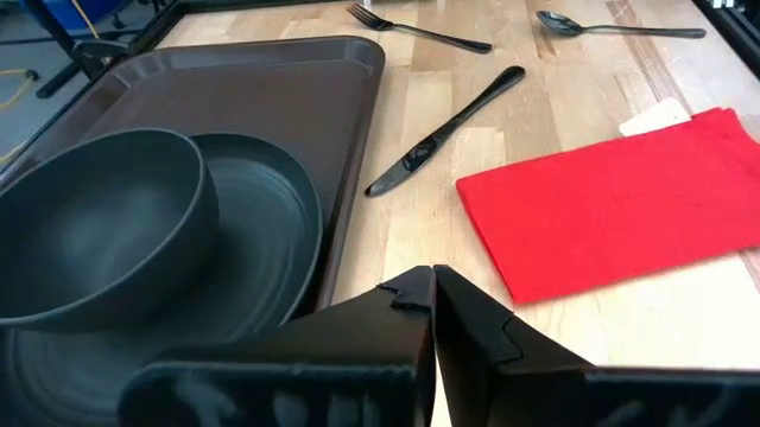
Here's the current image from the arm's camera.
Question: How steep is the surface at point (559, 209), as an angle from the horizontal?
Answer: Roughly 2°

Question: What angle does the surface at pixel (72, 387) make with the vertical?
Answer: Roughly 83°

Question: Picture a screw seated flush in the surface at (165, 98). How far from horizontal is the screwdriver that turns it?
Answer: Roughly 89°

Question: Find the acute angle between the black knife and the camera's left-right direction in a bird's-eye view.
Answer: Roughly 46°

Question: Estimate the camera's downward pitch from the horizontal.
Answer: Roughly 50°

